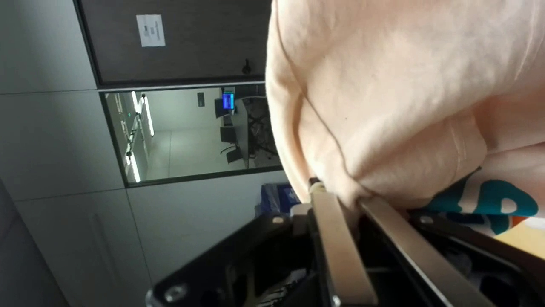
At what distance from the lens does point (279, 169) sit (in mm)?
4352

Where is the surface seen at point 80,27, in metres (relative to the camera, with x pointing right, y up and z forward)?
(-1.686, 1.118, 2.722)

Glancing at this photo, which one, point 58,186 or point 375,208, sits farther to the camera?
point 58,186

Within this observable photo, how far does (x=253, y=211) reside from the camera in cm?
450.7

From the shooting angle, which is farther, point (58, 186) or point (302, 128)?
point (58, 186)

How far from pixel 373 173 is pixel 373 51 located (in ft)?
0.172

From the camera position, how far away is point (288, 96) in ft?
0.472

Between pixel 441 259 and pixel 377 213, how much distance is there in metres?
0.030

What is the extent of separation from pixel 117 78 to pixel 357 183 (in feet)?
11.252

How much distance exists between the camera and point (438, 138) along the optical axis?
0.434 feet

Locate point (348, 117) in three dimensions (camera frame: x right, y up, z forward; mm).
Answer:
(32, 16, 136)

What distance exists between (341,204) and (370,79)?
0.055 meters

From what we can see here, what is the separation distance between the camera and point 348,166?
13.0cm

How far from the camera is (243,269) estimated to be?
0.306ft

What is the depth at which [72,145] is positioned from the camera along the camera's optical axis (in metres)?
3.156

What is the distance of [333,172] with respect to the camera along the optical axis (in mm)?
134

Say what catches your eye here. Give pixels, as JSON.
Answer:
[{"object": "peach garment", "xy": [391, 102]}]

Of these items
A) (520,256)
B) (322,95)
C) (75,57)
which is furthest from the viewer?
(75,57)
